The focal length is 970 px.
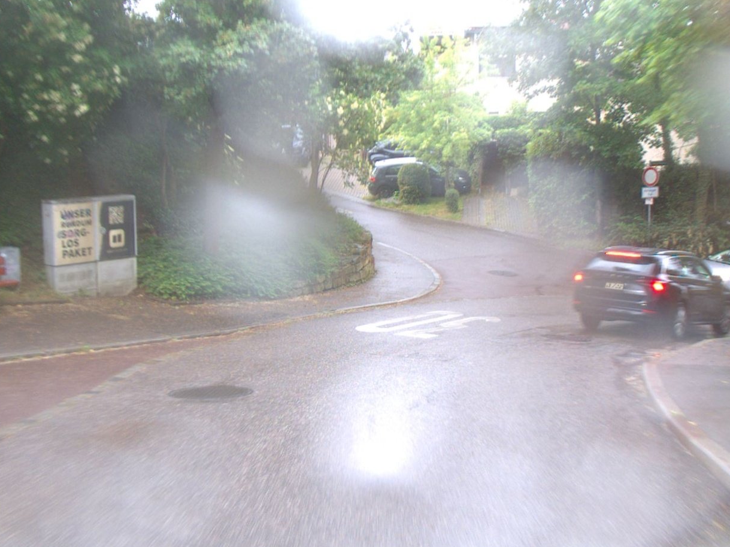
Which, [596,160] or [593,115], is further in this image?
[593,115]

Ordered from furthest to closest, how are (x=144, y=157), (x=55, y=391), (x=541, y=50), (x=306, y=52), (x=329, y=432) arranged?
(x=541, y=50) → (x=144, y=157) → (x=306, y=52) → (x=55, y=391) → (x=329, y=432)

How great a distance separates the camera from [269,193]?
22.8 meters

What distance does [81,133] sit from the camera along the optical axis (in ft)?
52.9

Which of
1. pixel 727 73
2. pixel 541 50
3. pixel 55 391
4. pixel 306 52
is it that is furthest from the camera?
pixel 541 50

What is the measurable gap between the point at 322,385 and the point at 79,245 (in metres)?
7.13

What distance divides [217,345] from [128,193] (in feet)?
25.0

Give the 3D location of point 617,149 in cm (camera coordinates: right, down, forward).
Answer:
(788, -367, 2989)

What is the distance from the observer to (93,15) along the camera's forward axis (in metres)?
14.7

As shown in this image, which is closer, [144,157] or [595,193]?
[144,157]

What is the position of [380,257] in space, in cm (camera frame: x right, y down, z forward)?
(43, -43, 2671)

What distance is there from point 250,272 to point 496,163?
2459 cm

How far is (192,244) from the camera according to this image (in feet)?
60.2

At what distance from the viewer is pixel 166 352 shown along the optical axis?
1205cm

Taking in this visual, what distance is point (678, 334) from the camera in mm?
16003

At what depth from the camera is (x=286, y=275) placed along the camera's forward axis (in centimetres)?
1895

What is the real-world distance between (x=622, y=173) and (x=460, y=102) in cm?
889

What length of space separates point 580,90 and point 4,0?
18835 millimetres

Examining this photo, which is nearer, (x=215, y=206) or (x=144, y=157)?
(x=215, y=206)

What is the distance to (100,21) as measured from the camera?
14.7 m

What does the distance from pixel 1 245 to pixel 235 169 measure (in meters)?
5.80

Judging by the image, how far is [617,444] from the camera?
7.28 metres

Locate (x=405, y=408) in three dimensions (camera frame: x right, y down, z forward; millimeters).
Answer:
(356, 1141, 8627)
